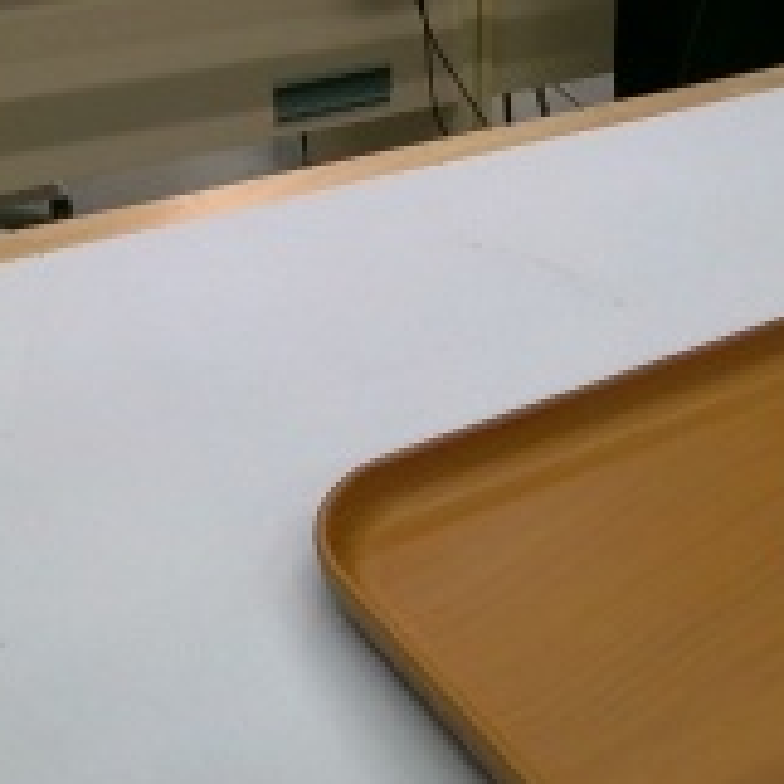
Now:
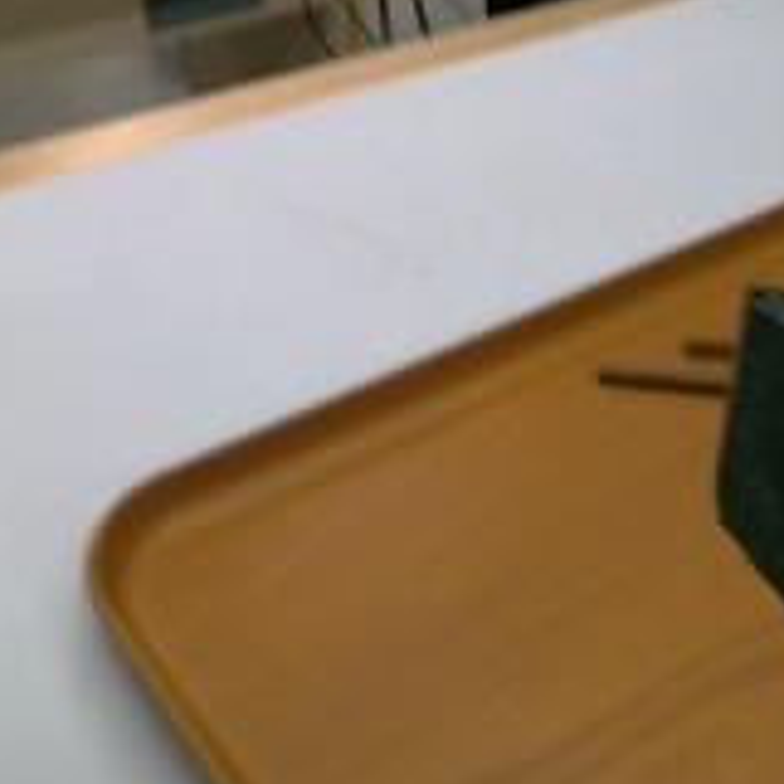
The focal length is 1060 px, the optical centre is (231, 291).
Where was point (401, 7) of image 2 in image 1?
[527, 108]
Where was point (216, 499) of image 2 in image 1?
[436, 491]
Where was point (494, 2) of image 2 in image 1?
[625, 102]
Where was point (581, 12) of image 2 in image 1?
[744, 86]
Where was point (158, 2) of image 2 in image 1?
[286, 96]
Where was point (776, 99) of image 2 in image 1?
out of view
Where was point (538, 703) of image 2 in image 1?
out of view
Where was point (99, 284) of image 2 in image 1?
[286, 303]
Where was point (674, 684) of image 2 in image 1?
out of view
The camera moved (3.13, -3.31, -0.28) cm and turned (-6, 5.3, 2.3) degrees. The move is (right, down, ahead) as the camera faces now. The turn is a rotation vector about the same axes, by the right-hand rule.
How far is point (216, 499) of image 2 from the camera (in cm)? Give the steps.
Same point in image 1: (436, 491)
Lens distortion: small
With the camera's turn undone = (436, 491) rotated by (6, -5.3, -2.3) degrees = (339, 370)
Disparity in y = 370 − 499 = -129 px
Pixels from centre = 370 − 291 = 79 px
Depth = (focal length × move down − pixels from centre × move ahead) / disparity = (1060 × (-3.31) − 79 × (-0.28)) / (-129) = (-3508.6 − (-22.12)) / (-129) = -3486.48 / (-129) = 27.0 cm
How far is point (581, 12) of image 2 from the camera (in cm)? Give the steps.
Same point in image 1: (744, 86)
Lens distortion: small
With the camera's turn undone = (744, 86) rotated by (6, -5.3, -2.3) degrees = (629, -40)
Disparity in y = -40 − 12 = -52 px
Pixels from centre = -40 − 291 = -331 px
Depth = (focal length × move down − pixels from centre × move ahead) / disparity = (1060 × (-3.31) − (-331) × (-0.28)) / (-52) = (-3508.6 − 92.68) / (-52) = -3601.28 / (-52) = 69.3 cm
